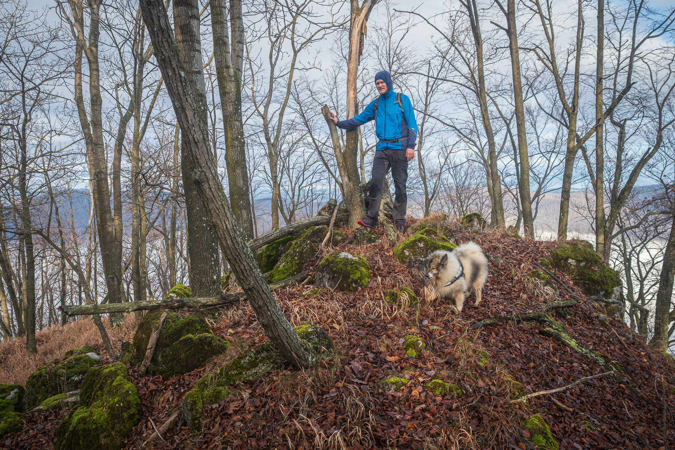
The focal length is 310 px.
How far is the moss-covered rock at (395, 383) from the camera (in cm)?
327.3
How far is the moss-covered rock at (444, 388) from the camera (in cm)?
325.4
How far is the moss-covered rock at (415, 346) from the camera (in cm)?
390.0
